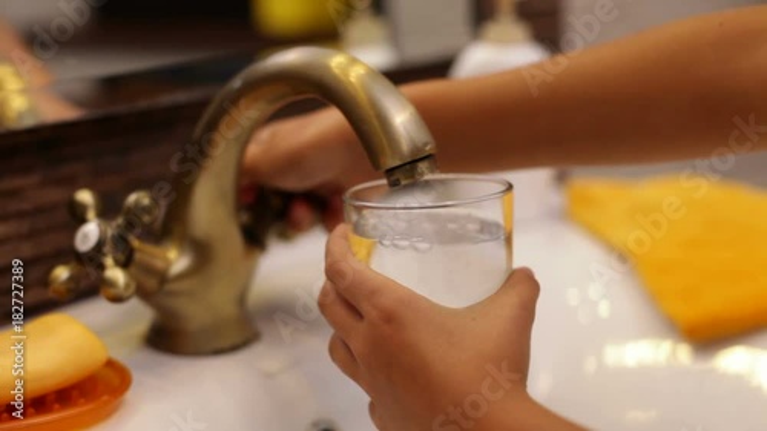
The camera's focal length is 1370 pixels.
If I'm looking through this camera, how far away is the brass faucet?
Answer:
About 64.2 centimetres.
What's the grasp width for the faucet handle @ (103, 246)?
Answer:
About 5.9 centimetres.
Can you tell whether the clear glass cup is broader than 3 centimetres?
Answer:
Yes.
